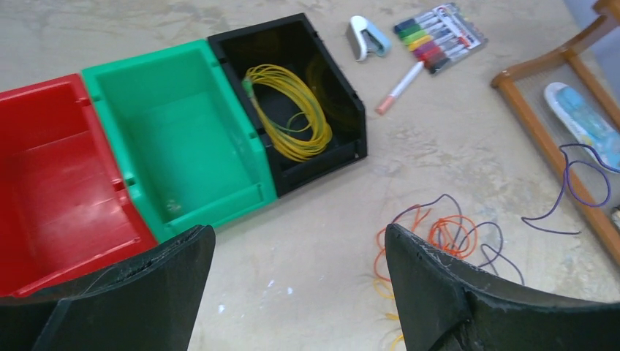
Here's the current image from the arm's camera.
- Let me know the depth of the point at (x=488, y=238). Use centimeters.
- About 40.4 centimeters
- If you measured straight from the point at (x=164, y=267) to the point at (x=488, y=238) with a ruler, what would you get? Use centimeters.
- About 41.2 centimeters
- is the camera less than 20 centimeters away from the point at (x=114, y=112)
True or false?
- False
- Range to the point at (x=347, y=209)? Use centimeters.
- About 37.9 centimeters
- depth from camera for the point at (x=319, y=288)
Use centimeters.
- About 34.2 centimeters
